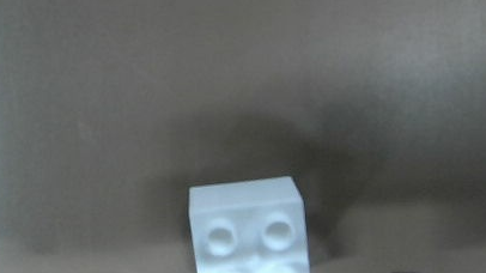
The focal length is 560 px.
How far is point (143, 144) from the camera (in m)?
0.17
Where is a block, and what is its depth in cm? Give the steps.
Position in the image: (249, 225)
Edge pixels: (194, 250), (307, 239)
Size in pixels = sqrt((307 - 194)^2 + (250 - 239)^2) = 114 px
Real size ≈ 3.2 cm
Depth = focal length * real size / size in pixels = 560 * 3.2 / 114 = 15.7 cm
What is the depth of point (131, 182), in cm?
17.7
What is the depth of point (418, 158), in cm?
17.1
